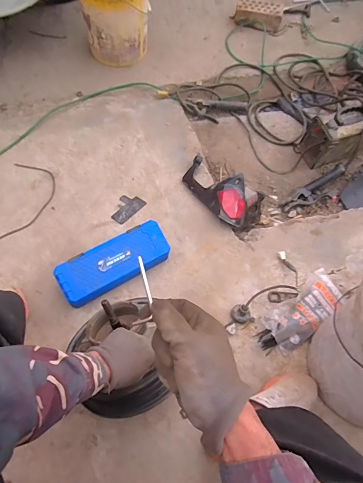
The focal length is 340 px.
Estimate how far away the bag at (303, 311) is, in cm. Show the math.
Edges: (261, 348), (335, 285)
True span: about 25.7 cm
Span in pixels = sqrt((335 - 261)^2 + (348 - 285)^2) = 97 px
Depth = focal length * true span / span in pixels = 340 * 25.7 / 97 = 90.1 cm
